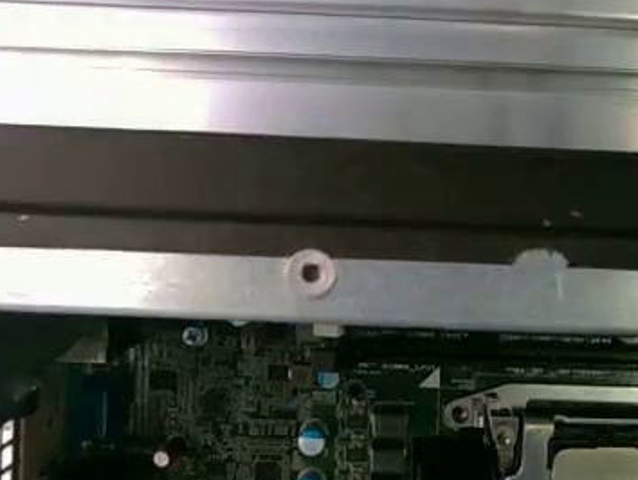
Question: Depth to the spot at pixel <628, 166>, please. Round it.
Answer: 0.07 metres

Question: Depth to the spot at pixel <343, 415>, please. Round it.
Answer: 0.22 metres

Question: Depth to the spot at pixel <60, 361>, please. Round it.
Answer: 0.21 metres

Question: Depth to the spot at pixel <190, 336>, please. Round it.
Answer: 0.23 metres

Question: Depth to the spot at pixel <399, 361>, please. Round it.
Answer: 0.22 metres

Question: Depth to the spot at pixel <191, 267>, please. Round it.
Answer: 0.07 metres

